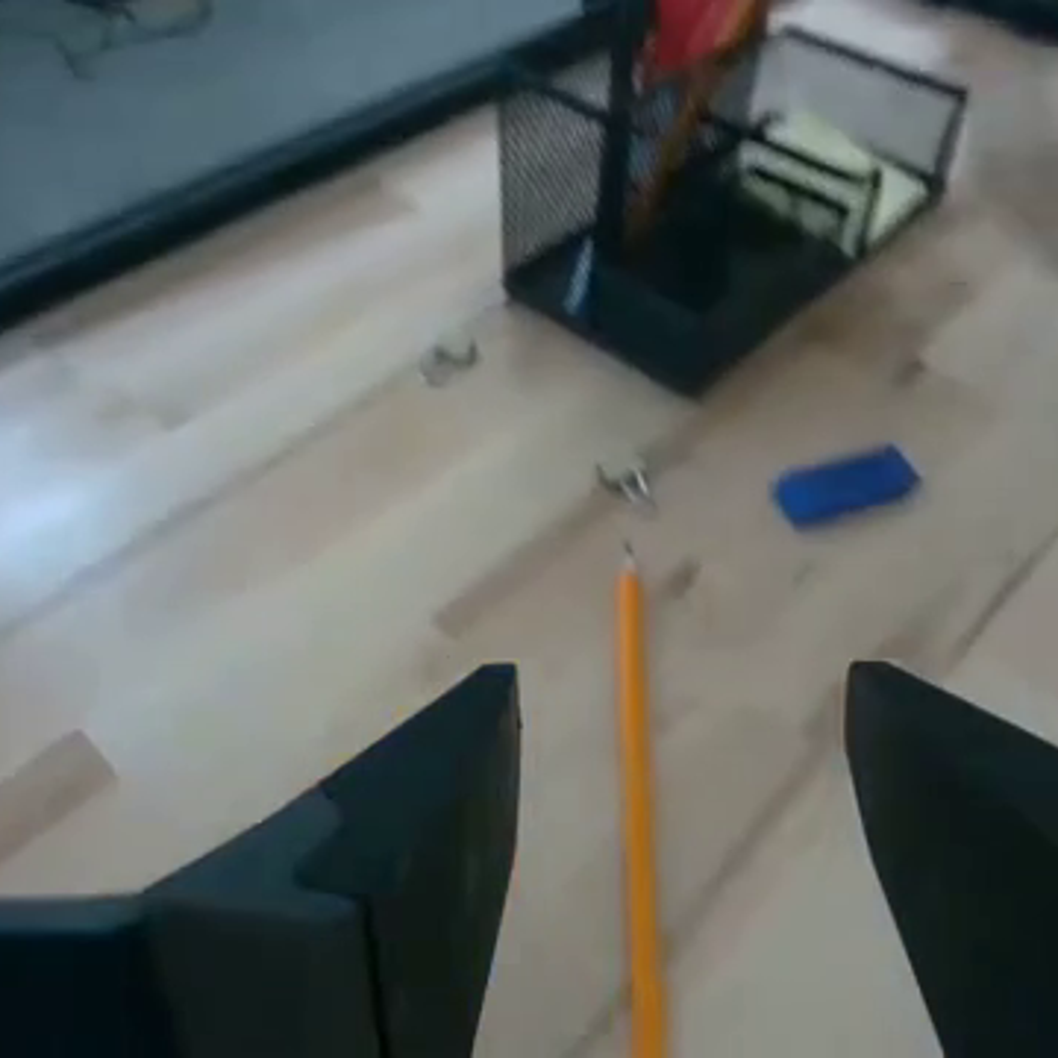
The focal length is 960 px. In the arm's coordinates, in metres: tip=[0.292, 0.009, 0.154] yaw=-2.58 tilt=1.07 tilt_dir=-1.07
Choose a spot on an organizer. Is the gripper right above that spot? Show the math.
Organizer: pixel (724, 183)
Going straight down, the gripper lands at: (573, 1029)
Offset right in the picture ≈ 0.058 m
Offset up in the picture ≈ 0.346 m
Picture right, in the arm's axes = (cos(yaw), sin(yaw)) = (cos(-2.58), sin(-2.58)) = (-0.846, -0.533)
Picture up, in the arm's axes = (-sin(yaw), cos(yaw)) = (0.533, -0.846)
Move = offset right × picture right + offset up × picture up = 0.058 × (-0.846, -0.533) + 0.346 × (0.533, -0.846) = (0.135, -0.324) m
New position = tip + move = (0.292, 0.009) + (0.135, -0.324) = (0.427, -0.315) m
Length of the move = √(0.135² + (-0.324)²) = 0.351 m
Lined up (within 0.02 m)? 0.351 ≥ 0.02, so no
